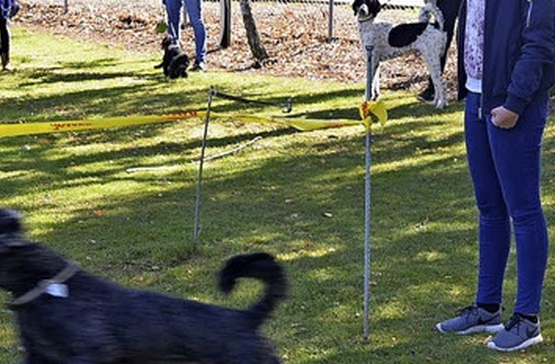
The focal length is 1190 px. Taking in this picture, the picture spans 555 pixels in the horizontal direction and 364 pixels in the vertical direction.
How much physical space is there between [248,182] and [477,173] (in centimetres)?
356

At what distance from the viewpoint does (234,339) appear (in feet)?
12.2

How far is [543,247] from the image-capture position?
17.0 ft

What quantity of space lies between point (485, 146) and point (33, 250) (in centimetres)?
238

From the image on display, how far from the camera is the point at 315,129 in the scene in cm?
1018

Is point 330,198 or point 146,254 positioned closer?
point 146,254

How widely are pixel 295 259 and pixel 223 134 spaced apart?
12.3 feet

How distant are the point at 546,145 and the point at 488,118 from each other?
4726mm

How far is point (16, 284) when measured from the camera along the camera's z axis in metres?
3.57

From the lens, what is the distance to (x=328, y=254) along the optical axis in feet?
22.6

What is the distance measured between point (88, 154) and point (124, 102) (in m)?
2.22

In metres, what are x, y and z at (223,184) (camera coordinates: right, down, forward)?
(-0.39, 0.02, 8.65)

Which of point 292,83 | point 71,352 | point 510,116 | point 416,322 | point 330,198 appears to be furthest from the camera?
point 292,83

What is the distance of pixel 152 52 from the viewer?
15558mm

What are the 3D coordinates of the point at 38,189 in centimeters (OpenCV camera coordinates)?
(-171, 5, 853)

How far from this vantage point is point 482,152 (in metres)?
5.28

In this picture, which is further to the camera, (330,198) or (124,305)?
(330,198)

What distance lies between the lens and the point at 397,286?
635 cm

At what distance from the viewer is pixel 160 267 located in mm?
6636

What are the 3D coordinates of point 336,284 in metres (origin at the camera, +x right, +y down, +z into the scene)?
(0.31, 0.55, 6.34)

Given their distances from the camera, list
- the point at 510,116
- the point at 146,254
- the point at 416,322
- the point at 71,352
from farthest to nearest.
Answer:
1. the point at 146,254
2. the point at 416,322
3. the point at 510,116
4. the point at 71,352

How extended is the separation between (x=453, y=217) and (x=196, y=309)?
420cm
